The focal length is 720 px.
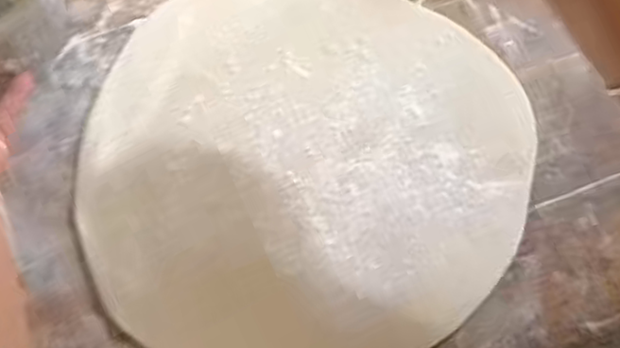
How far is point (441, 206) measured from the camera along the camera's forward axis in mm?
526

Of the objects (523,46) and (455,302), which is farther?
(523,46)

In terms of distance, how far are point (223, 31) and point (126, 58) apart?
0.080 metres

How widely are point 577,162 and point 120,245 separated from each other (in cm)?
33.5

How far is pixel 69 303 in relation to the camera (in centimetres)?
49.8

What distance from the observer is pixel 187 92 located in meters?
0.546

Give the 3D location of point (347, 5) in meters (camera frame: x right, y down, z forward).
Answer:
(0.030, -0.138, 0.580)

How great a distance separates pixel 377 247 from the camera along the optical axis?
51.5 cm

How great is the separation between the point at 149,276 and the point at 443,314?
0.199 m

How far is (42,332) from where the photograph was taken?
49.3 centimetres

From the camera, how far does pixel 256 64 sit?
0.558 metres

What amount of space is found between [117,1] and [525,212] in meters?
0.358

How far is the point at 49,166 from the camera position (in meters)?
0.526

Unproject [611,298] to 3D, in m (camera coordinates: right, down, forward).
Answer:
(0.202, 0.081, 0.519)

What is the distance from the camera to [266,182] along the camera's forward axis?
1.727 ft

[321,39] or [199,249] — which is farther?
[321,39]

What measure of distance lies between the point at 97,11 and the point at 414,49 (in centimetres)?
25.9

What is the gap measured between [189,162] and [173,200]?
3.0cm

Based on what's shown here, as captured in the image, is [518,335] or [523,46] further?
[523,46]

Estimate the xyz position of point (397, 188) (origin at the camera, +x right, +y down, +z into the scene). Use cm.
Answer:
(6.2, 0.9, 53.0)

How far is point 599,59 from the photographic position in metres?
0.376
